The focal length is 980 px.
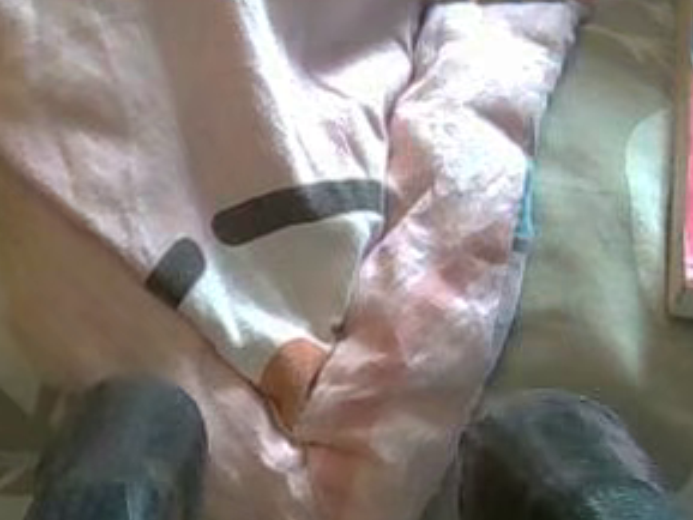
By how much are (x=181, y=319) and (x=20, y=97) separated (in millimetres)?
68

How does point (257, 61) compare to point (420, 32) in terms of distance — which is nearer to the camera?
point (257, 61)

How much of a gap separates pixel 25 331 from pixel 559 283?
147mm

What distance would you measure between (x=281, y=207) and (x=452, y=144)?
5.1cm

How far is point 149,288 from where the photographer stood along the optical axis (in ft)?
0.806

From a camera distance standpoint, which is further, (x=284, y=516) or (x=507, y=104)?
(x=507, y=104)

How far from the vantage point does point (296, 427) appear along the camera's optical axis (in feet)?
0.837

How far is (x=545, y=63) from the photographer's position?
0.304 metres

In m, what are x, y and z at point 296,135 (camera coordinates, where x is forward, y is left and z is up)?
(0.263, 0.014, 0.032)

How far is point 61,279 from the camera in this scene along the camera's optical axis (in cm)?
25.0

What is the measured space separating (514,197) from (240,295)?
79mm

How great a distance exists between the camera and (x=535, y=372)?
0.890 feet

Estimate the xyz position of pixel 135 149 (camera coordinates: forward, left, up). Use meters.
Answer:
(0.249, 0.054, 0.028)

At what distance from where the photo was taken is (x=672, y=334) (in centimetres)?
27.0

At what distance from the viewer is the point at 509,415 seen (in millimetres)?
97

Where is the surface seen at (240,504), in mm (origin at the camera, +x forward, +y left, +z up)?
(252, 28, -65)

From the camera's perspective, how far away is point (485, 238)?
0.266 metres

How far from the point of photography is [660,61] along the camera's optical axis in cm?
32.2

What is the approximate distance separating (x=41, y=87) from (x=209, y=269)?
6.1 centimetres

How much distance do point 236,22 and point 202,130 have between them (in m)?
0.028

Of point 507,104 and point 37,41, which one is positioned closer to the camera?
point 37,41
